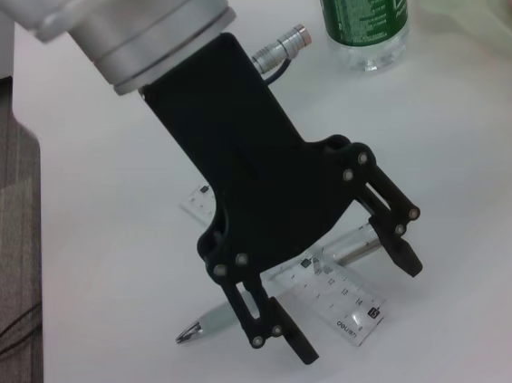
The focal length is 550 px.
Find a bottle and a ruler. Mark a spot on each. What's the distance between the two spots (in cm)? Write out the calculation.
Bottle: pixel (361, 3), depth ≈ 35.2 cm
Ruler: pixel (348, 303), depth ≈ 30.4 cm
Difference across the image ≈ 18.1 cm
Depth difference = 35.2 - 30.4 = 4.8 cm
Straight-line distance = √(difference across the image² + depth difference²) = √(18.1² + 4.8²) = 18.7 cm
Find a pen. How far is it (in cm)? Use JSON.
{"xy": [207, 324], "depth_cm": 30.7}
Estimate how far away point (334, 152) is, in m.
0.219
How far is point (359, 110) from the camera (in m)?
0.386
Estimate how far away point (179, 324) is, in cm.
31.8
